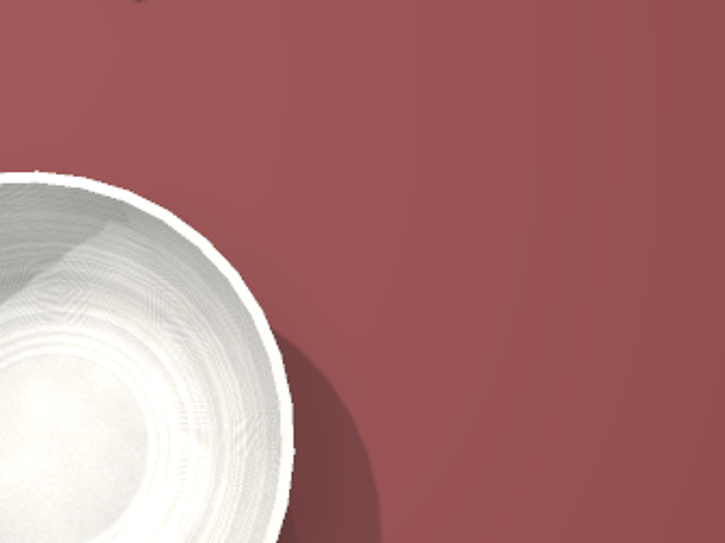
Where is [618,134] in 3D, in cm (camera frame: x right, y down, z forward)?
(8.4, -4.5, 26.7)

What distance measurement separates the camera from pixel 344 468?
0.228 m

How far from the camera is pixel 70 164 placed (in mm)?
245

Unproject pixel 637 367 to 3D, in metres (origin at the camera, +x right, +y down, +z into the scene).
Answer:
(0.084, 0.030, 0.246)

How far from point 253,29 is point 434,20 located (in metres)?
0.062

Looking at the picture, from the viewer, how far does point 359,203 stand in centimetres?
25.1

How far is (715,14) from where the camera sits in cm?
28.4

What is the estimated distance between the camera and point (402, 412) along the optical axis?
234mm

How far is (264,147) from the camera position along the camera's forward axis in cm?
25.3

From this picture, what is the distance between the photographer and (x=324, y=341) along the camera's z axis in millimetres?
238

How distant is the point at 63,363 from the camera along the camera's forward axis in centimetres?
22.3

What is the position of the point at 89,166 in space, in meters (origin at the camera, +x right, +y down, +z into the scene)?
(-0.088, -0.034, 0.245)

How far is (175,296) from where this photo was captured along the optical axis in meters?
0.217
